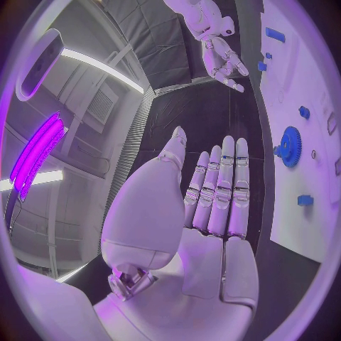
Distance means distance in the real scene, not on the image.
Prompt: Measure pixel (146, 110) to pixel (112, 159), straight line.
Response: approx 0.97 m

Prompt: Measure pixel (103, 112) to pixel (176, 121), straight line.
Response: approx 1.79 m

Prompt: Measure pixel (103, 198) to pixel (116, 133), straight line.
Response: approx 1.08 m

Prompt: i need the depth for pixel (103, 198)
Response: About 1.52 m from the camera.

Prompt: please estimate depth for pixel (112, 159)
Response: That's 1.64 m.

